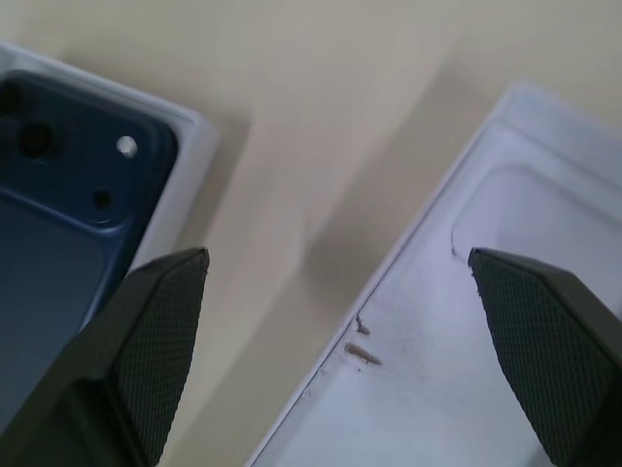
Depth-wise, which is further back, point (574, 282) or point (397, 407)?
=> Point (397, 407).
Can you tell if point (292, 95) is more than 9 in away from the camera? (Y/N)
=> N.
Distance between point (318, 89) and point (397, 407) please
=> 4 in.
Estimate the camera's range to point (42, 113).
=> 5 in.
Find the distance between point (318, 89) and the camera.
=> 6 in.
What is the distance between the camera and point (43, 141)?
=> 5 in.
